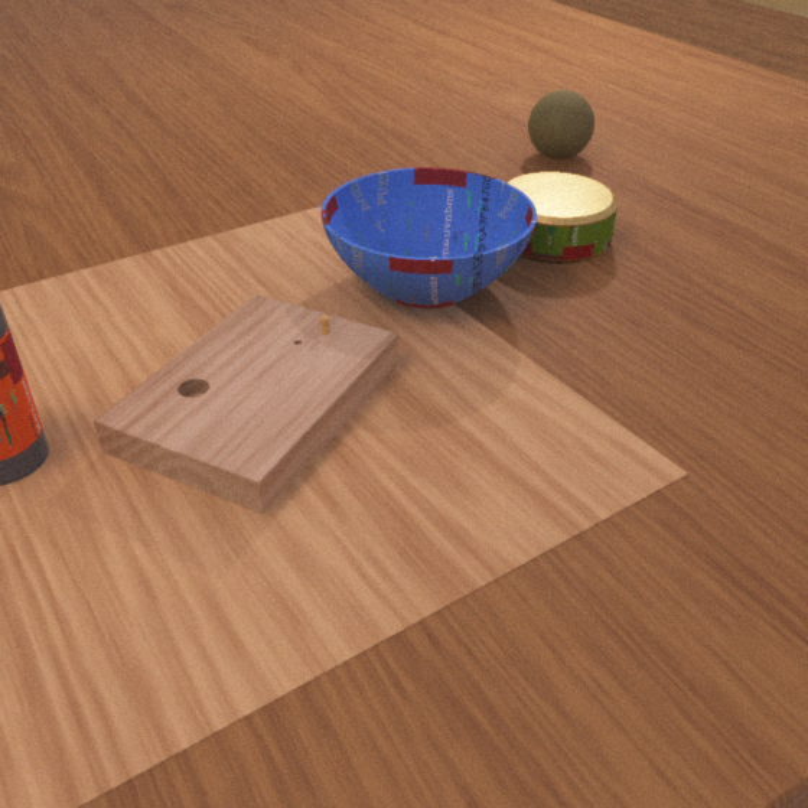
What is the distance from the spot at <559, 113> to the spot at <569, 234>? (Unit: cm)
18.3

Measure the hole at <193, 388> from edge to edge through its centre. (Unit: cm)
1.6

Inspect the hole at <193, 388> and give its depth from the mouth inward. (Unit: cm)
0.9

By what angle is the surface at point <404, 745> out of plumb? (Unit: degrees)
90

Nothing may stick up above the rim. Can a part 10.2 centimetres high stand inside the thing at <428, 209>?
No.

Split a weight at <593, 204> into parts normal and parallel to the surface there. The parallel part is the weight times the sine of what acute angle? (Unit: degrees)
1

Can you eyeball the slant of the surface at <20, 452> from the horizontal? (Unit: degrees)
89

